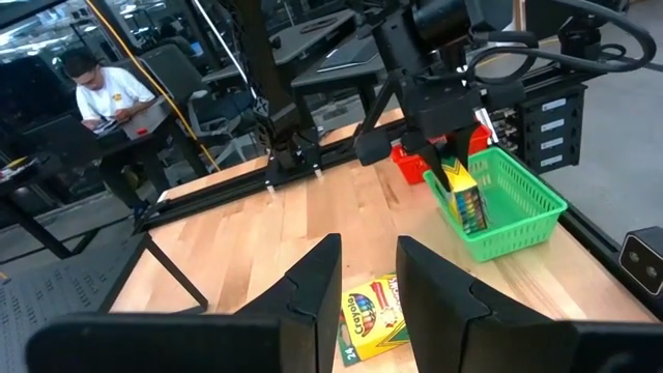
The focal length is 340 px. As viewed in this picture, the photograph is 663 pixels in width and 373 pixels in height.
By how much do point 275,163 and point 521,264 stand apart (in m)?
0.527

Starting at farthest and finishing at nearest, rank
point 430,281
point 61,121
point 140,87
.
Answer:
point 140,87 > point 61,121 > point 430,281

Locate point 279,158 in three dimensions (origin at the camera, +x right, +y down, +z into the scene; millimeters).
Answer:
(-116, -67, 703)

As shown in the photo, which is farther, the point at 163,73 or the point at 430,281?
the point at 163,73

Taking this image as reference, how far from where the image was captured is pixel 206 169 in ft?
8.025

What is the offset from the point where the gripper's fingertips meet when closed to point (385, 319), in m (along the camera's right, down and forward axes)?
(0.044, 0.119, 0.247)

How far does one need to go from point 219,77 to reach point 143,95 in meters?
1.465

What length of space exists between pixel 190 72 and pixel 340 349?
2820mm

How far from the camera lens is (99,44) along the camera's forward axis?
2.902 metres

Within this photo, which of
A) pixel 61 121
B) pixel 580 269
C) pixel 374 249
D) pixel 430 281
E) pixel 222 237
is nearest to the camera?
pixel 430 281

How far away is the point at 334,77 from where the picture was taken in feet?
3.348

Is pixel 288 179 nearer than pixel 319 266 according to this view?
No

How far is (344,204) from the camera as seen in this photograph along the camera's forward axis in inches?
23.55

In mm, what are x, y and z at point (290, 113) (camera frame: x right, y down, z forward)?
(-83, -143, 630)

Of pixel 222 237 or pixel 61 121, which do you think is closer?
pixel 222 237

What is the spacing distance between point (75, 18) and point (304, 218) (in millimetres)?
3402

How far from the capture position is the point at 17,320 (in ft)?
1.156

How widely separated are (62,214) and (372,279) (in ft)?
13.151

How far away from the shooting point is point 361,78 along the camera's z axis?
3.298 ft

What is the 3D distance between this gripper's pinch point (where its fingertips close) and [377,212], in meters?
0.445

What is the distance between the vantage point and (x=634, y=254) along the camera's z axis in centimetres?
31.5

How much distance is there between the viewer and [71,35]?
9.342 ft

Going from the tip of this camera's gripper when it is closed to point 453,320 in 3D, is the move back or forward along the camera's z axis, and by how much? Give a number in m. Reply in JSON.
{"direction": "back", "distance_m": 0.045}

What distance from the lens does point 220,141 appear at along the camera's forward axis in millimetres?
2717

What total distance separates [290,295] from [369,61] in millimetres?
1048

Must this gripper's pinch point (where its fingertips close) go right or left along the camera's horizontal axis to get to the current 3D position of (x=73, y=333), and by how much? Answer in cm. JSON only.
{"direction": "left", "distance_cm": 3.9}

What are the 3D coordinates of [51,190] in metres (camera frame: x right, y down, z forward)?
(-2.815, 0.002, 3.293)
